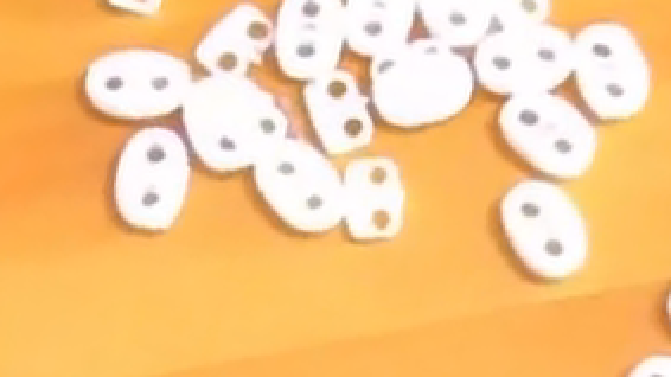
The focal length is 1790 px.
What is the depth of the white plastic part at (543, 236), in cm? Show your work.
Endpoints: (542, 180), (543, 282)
True size ≈ 2.2 cm
Size in the image = √((543 − 542)² + (282 − 180)²) = 102 px
Distance = focal length × true size ÷ size in the image = 1790 × 2.2 ÷ 102 = 38.6 cm
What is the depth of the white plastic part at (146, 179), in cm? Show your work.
Endpoints: (153, 126), (152, 233)
True size ≈ 2.4 cm
Size in the image = √((153 − 152)² + (233 − 126)²) = 107 px
Distance = focal length × true size ÷ size in the image = 1790 × 2.4 ÷ 107 = 40.1 cm
